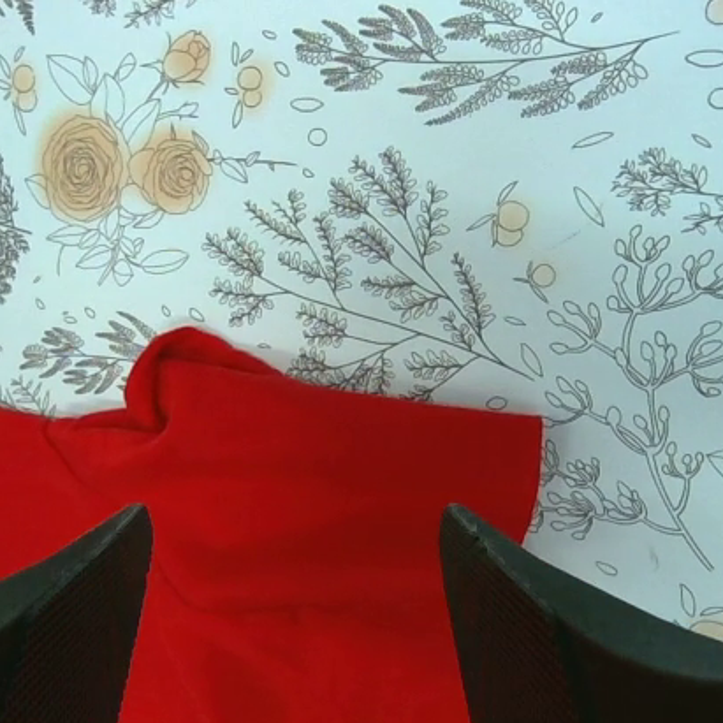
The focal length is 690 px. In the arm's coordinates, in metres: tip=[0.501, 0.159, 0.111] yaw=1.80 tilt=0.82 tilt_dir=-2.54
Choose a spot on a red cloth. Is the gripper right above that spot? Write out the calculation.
Red cloth: at (296, 711)
Spot straight below the gripper: (390, 459)
Offset right in the image ≈ -0.038 m
Offset up in the image ≈ -0.100 m
Image right, in the arm's axes = (cos(yaw), sin(yaw)) = (cos(1.80), sin(1.80)) = (-0.227, 0.974)
Image up, in the arm's axes = (-sin(yaw), cos(yaw)) = (-0.974, -0.227)
Move = offset right · image right + offset up · image up = -0.038 · (-0.227, 0.974) + (-0.100) · (-0.974, -0.227) = (0.106, -0.014) m
New position = tip + move = (0.501, 0.159) + (0.106, -0.014) = (0.607, 0.145) m
Distance to move = √(0.106² + (-0.014)²) = 0.107 m
Lined up (within 0.02 m)? 0.107 ≥ 0.02, so no
